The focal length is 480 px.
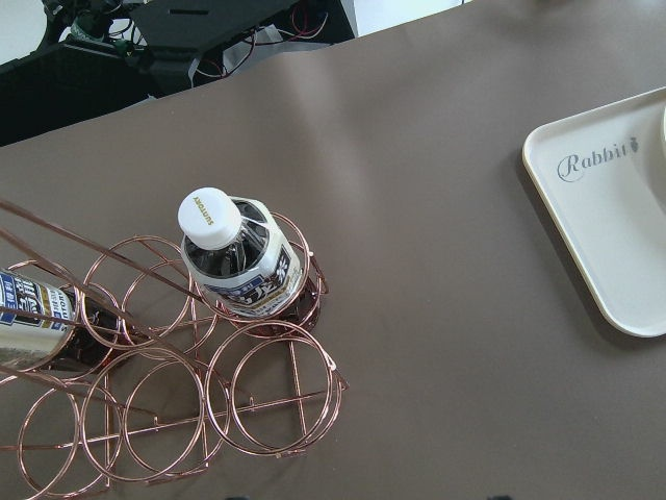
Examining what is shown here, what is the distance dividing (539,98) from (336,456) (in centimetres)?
41.2

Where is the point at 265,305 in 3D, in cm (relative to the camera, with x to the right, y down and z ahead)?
(-4.6, 3.6, 32.6)

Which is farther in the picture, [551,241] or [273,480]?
[551,241]

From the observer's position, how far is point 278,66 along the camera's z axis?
563mm

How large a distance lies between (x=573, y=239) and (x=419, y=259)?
0.473 feet

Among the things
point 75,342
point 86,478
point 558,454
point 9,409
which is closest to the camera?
point 75,342

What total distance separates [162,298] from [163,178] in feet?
0.447

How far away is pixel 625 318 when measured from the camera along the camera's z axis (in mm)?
424

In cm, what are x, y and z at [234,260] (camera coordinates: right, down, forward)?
(-5.7, 0.5, 27.8)

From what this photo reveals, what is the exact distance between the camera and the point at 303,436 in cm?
41.2

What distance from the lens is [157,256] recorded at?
1.628 ft

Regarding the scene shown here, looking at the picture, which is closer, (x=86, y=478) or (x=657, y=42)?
(x=86, y=478)

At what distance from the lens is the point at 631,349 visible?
1.362ft

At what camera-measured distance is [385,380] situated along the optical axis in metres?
0.428

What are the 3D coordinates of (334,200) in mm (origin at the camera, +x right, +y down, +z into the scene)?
(1, -54, 496)

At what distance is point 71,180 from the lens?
21.23 inches

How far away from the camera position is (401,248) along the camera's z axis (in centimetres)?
47.0

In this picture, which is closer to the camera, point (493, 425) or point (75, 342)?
point (75, 342)

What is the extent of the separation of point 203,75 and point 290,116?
0.151 meters

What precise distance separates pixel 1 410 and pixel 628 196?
0.631 metres

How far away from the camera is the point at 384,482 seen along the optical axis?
400 mm

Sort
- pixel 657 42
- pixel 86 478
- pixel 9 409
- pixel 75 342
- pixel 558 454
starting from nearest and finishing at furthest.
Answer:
pixel 75 342
pixel 558 454
pixel 86 478
pixel 9 409
pixel 657 42

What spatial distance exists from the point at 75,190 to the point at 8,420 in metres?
0.242
